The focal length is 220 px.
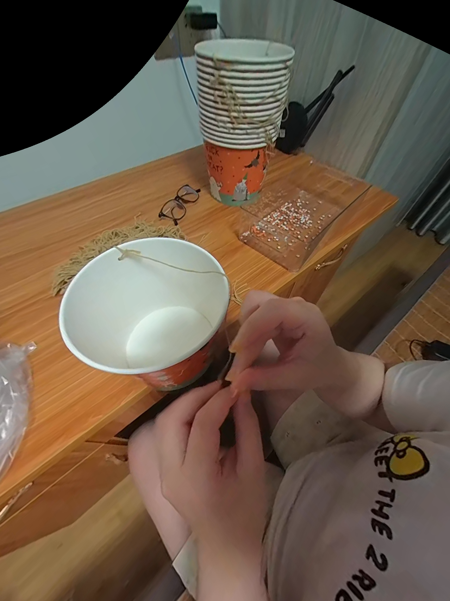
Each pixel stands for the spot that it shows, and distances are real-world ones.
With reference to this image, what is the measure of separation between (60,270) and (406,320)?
0.952 m

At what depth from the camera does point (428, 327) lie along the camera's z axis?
723 mm

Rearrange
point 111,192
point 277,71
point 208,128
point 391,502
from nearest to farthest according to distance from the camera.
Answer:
point 391,502 < point 277,71 < point 208,128 < point 111,192

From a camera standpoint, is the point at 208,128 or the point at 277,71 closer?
the point at 277,71

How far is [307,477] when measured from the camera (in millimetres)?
352

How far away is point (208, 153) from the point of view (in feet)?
1.524

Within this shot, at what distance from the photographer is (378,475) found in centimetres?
25.5

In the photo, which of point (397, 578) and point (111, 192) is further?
point (111, 192)

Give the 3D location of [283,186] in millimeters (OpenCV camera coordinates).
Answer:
(149, -291, 572)

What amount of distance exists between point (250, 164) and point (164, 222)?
21.8 centimetres

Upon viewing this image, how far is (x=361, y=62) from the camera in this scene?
0.509 m

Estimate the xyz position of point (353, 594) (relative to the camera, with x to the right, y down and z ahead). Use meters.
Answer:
(0.111, 0.254, 0.195)

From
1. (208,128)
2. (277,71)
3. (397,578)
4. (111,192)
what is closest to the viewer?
(397,578)

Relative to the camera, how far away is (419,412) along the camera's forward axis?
0.942 feet

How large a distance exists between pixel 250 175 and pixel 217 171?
0.073 m

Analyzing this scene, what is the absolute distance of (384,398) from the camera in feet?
1.044

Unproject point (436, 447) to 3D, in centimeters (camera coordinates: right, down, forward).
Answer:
(20.8, 14.4, 22.1)

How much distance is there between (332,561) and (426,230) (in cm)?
205.0

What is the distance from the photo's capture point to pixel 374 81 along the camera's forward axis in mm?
514

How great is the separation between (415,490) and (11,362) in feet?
1.621

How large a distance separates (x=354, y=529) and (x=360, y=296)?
1.314m

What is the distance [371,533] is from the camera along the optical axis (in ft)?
0.731

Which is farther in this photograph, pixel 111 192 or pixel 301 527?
pixel 111 192
